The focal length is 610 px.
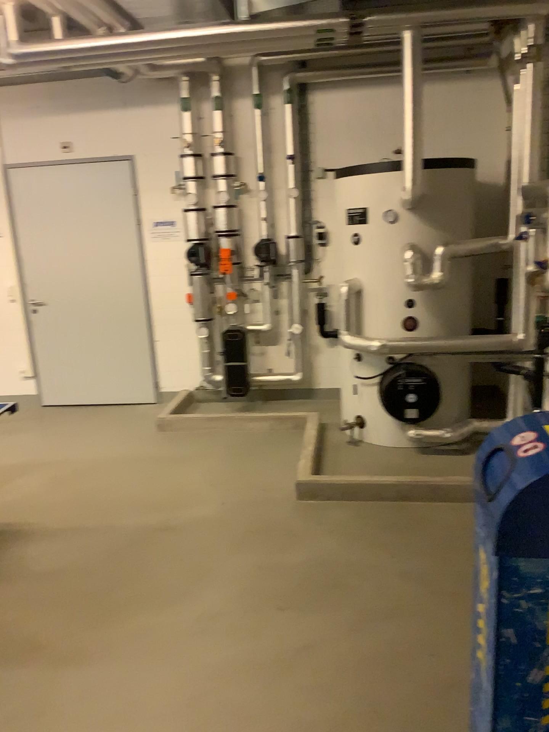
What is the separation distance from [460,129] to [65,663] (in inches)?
155

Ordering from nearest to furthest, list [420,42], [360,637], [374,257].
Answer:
[360,637] < [420,42] < [374,257]

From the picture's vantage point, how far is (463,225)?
408cm

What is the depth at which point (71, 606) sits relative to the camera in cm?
273

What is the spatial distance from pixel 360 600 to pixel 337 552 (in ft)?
1.35

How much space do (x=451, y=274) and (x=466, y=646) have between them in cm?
233

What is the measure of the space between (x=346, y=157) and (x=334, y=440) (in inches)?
77.9

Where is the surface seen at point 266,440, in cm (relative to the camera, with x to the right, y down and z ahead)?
(-6, 63, 467)

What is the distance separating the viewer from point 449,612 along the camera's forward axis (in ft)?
8.34

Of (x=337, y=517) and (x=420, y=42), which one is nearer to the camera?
(x=337, y=517)

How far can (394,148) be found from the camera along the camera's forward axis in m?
3.83

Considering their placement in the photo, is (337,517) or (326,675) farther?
(337,517)

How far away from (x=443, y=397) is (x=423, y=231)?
1173 mm

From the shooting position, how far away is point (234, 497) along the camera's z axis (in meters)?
3.73

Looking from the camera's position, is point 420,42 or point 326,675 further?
point 420,42

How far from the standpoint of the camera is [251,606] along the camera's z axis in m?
2.66

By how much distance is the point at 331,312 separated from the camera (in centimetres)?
438

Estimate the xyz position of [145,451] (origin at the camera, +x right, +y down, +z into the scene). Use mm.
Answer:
(-947, 698, 4531)

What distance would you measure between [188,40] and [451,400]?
9.56ft

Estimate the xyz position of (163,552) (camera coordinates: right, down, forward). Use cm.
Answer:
(-57, 100, 313)

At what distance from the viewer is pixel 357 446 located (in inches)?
172

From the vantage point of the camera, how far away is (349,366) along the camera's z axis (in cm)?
452

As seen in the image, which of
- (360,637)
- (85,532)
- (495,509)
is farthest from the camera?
(85,532)
